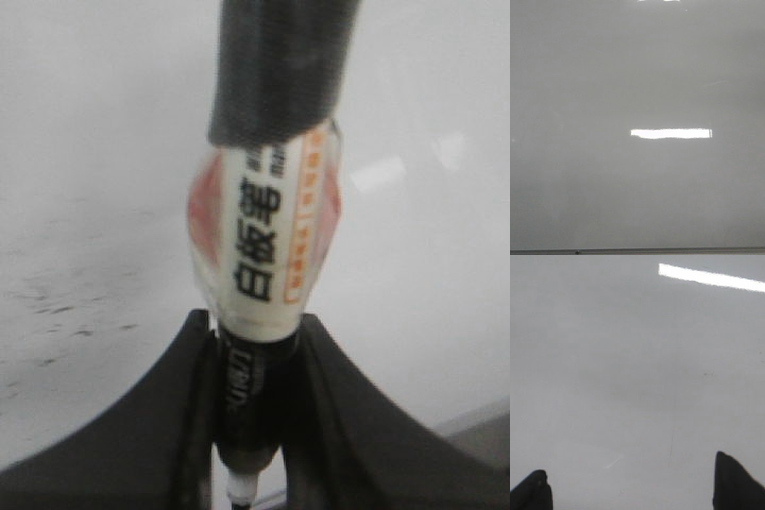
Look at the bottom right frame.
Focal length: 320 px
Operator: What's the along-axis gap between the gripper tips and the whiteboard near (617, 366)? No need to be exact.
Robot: Approximately 23 centimeters
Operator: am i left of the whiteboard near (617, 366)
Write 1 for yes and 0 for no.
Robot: 0
